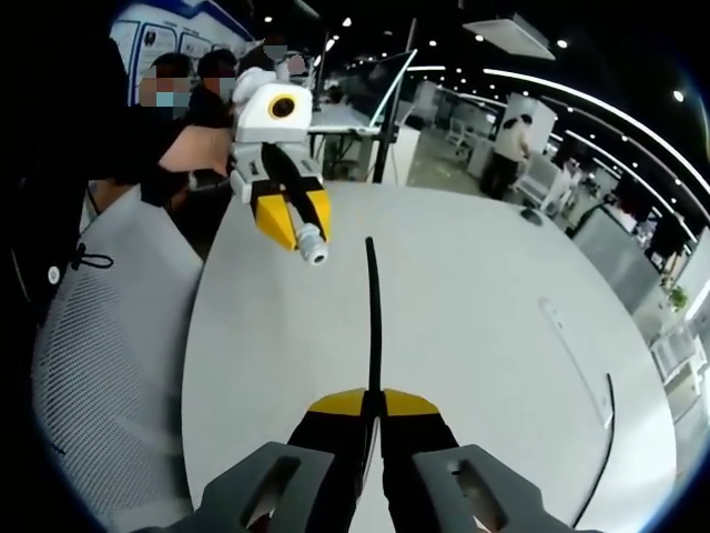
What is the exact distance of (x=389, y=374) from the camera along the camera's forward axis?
0.239 m

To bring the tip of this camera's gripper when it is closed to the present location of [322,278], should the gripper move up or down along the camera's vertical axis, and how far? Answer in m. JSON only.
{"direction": "up", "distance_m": 0.059}

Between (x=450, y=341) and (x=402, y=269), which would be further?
(x=402, y=269)

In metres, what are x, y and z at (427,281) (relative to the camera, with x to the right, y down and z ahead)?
(0.098, 0.009, 0.356)

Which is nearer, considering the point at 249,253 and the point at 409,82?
the point at 249,253

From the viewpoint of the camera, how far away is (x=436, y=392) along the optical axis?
22.9 cm

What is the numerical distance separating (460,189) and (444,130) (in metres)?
2.314

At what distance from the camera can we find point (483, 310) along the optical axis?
0.331m

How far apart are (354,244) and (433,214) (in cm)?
24.3

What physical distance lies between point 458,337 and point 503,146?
3622 mm

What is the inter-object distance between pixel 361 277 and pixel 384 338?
0.103 metres

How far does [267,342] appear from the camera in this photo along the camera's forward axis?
24.1cm

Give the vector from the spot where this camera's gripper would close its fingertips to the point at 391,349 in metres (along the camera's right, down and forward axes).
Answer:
(0.027, 0.023, 0.137)

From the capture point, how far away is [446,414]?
210 mm

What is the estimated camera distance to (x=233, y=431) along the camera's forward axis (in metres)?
0.162

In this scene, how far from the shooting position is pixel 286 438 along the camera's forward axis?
0.171 m

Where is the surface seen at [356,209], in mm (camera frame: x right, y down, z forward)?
(-16, -140, 481)

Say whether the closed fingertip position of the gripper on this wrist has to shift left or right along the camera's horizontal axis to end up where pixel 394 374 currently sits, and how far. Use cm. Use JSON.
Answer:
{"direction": "right", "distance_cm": 2.9}

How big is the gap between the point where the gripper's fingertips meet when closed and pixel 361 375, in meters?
0.117

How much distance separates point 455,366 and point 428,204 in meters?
0.429

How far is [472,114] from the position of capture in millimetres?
3719

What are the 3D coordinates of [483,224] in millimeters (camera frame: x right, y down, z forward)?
(311, -134, 552)

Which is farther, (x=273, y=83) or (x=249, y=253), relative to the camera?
(x=249, y=253)

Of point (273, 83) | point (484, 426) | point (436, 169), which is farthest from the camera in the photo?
point (436, 169)

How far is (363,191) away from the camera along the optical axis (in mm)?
553

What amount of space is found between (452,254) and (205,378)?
433 millimetres

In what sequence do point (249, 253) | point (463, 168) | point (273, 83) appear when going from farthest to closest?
point (463, 168) > point (249, 253) > point (273, 83)
